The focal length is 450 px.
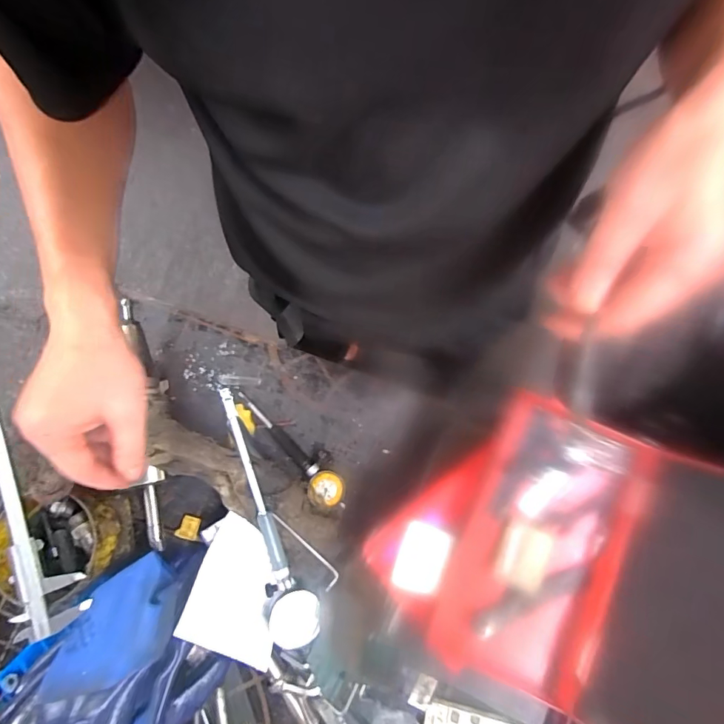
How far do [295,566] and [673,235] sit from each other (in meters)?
0.431

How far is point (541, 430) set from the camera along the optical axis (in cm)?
43.7

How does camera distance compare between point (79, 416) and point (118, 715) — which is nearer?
point (79, 416)

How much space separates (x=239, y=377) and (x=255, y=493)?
13.9 cm

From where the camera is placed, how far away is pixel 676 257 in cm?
22.7

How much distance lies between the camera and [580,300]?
0.264 metres

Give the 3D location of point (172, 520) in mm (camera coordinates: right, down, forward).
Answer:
(-208, 174, 491)

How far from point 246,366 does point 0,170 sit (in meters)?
1.408

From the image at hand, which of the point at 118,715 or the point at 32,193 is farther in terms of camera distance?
the point at 118,715

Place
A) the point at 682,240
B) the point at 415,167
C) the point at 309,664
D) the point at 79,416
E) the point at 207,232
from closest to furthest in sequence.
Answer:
the point at 682,240, the point at 415,167, the point at 79,416, the point at 309,664, the point at 207,232

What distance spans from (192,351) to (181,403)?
0.211 feet

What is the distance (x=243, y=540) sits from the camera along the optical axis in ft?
1.560

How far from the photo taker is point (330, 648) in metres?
0.430

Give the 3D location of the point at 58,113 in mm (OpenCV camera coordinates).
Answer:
(-196, -161, 289)

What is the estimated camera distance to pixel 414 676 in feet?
1.503

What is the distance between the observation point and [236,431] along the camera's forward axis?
0.461 m

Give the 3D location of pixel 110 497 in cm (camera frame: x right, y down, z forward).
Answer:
(-26.9, 14.5, 47.7)

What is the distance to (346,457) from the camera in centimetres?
51.0

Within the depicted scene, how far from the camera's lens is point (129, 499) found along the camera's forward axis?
493 millimetres

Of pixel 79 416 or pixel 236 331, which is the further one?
pixel 236 331

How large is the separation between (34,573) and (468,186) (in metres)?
0.498

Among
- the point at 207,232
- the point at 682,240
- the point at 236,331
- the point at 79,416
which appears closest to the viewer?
the point at 682,240

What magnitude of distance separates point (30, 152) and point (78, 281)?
0.099 meters
